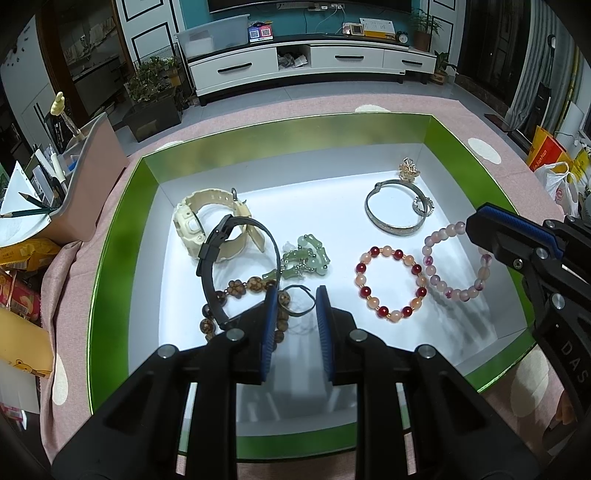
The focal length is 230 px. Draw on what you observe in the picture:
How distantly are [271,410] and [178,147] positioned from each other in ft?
0.688

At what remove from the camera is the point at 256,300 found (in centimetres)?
15.9

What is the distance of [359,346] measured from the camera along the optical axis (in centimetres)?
7.2

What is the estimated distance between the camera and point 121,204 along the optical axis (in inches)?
5.07

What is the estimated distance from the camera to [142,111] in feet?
3.538

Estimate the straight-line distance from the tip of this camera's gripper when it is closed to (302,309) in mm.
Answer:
30

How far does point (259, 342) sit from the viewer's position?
77 mm

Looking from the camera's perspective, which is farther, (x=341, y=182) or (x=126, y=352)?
(x=341, y=182)

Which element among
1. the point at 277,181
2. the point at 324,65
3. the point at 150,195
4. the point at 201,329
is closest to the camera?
the point at 201,329

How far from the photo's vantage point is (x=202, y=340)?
142 mm

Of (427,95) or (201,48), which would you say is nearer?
(201,48)

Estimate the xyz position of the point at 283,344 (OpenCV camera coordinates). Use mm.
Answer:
(-8, 74, 140)

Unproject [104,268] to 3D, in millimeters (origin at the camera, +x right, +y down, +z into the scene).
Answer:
(-118, 21, 102)

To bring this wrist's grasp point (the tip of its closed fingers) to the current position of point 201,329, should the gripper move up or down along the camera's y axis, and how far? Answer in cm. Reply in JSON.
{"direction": "down", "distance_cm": 3.5}

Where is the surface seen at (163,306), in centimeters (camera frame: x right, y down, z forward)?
(-10.9, 6.0, 15.7)

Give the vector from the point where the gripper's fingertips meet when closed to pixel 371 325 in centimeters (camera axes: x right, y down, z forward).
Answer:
(5.3, 2.9, 1.2)

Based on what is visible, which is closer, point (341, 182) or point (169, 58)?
point (341, 182)

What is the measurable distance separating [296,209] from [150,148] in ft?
0.916

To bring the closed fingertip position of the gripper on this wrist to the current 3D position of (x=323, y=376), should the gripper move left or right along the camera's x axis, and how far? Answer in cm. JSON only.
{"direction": "right", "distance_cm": 1.8}

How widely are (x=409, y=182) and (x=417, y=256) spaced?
8.8 cm

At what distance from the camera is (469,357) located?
0.378ft

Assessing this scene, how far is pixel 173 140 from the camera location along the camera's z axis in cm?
29.8

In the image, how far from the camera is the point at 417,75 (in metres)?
1.523

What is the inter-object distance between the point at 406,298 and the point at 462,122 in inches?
15.08

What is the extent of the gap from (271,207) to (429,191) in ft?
0.533

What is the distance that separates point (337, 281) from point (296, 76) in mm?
1705

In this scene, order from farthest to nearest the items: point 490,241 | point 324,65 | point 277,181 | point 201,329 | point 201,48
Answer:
point 324,65
point 201,48
point 277,181
point 201,329
point 490,241
